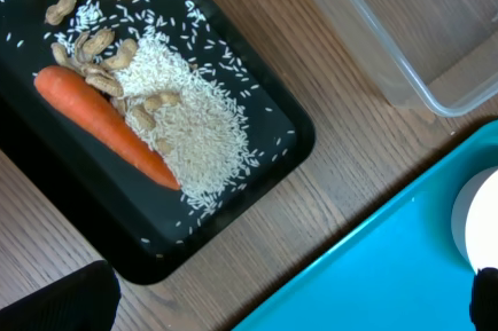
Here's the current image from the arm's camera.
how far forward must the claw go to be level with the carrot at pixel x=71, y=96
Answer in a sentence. Projected onto the approach axis, the distance from the fingertips to the carrot at pixel x=71, y=96 comes to 19.8 cm.
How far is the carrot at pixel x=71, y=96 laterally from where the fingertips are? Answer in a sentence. The TCP must translate sideways to align with the carrot at pixel x=71, y=96, by 16.9 cm left.
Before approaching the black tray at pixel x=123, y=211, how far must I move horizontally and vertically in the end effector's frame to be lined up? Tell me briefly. Move the gripper 14.5 cm left and 11.1 cm down.
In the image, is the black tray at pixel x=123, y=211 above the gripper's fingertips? Yes.
